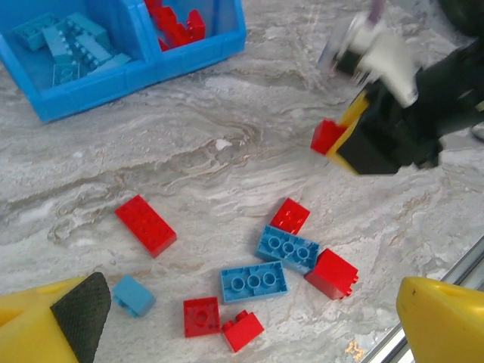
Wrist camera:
Which of the blue brick seen at 258,281 or the light blue lego seen at 133,298 could be slid left, as the camera sees it, without getting any closer to the other?
Answer:
The light blue lego
In the horizontal range covered by the blue brick seen at 258,281 and the light blue lego seen at 133,298, is the light blue lego seen at 133,298 at the right or left end?
Answer:
Left
